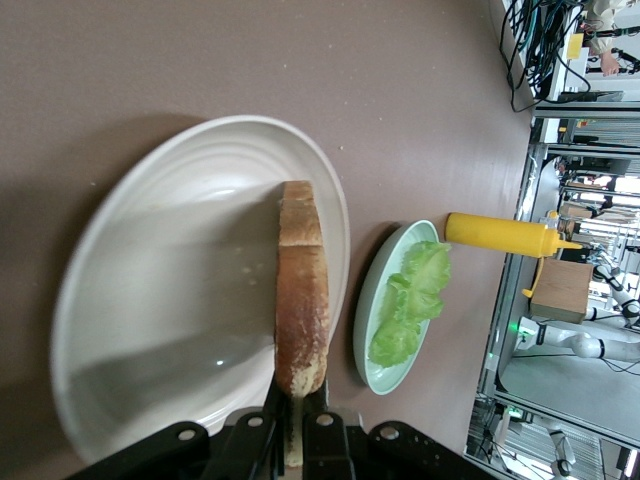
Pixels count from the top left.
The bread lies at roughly 13.0 centimeters from the camera.
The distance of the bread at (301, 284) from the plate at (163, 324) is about 10.3 centimeters.
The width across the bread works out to 1.7 centimeters.
